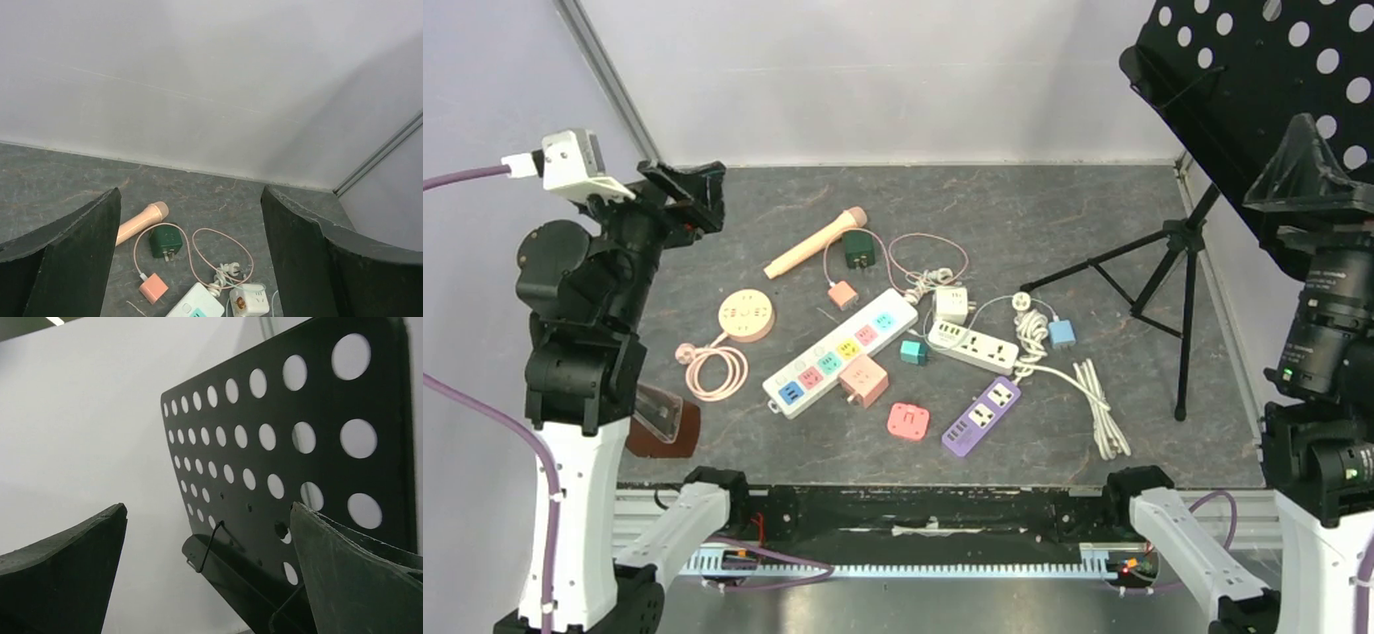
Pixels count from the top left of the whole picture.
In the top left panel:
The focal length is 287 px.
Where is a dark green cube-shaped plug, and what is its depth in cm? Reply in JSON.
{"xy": [163, 242], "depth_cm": 60.2}
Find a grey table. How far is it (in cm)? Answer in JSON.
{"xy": [43, 178], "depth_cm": 66.7}
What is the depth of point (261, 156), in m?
0.899
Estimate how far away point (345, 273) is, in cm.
6.8
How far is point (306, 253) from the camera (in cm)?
9.1
